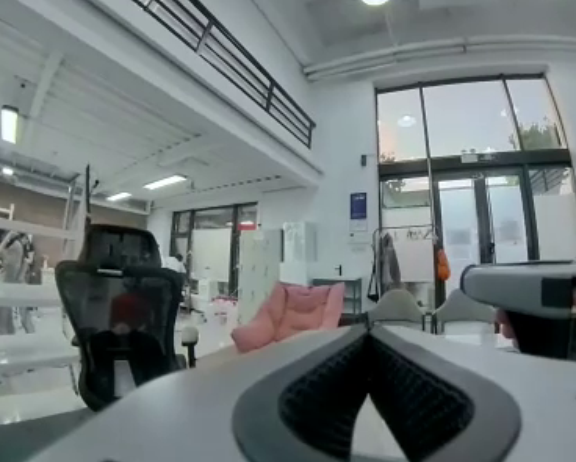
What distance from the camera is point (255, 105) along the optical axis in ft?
9.075

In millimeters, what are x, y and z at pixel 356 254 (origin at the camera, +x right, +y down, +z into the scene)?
(1054, 384, 3643)

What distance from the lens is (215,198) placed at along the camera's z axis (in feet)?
17.805

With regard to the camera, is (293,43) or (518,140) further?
(293,43)

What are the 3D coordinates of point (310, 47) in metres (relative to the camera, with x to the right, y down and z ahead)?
(0.221, -3.596, 3.990)

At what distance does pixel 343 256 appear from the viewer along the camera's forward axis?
375.0cm

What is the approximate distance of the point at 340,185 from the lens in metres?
3.903

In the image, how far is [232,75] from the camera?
2752 millimetres

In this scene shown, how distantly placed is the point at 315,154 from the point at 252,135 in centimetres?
168.2

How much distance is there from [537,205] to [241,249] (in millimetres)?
5175

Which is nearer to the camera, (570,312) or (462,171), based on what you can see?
(570,312)

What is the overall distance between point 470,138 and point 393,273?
106.74 inches

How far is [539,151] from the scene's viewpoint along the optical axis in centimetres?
232.8

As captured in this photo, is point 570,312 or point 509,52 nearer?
point 570,312

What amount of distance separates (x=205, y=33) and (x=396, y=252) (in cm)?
383.3

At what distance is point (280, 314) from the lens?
1883 millimetres

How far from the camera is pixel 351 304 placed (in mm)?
3575

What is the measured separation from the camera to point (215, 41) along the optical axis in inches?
91.03

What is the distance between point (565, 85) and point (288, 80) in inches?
201.75

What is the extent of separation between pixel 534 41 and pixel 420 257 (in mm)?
4599

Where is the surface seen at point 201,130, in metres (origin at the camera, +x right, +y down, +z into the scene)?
(-0.990, -1.061, 2.553)
